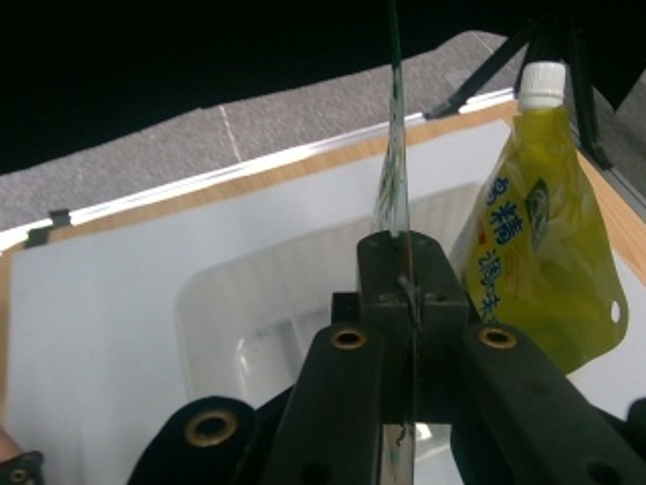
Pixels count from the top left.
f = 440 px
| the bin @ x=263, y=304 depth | 13.0 inches |
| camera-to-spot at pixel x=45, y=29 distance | 38.4 inches |
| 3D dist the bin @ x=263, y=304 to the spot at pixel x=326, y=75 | 46.1 inches |
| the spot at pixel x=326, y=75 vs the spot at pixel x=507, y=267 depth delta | 45.6 inches |
